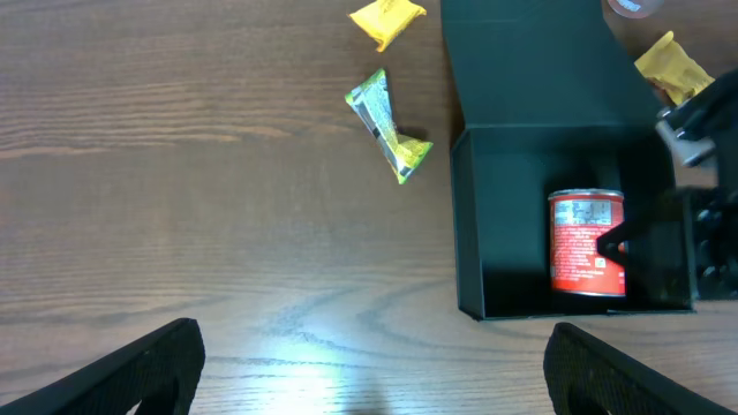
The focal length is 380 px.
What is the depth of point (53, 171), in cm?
43.7
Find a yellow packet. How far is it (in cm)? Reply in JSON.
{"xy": [664, 63], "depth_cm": 42.2}
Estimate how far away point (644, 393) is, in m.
0.062
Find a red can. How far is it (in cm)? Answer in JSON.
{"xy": [585, 208], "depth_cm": 36.2}
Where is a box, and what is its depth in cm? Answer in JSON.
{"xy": [557, 98], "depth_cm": 37.0}
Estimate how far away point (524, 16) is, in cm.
46.0
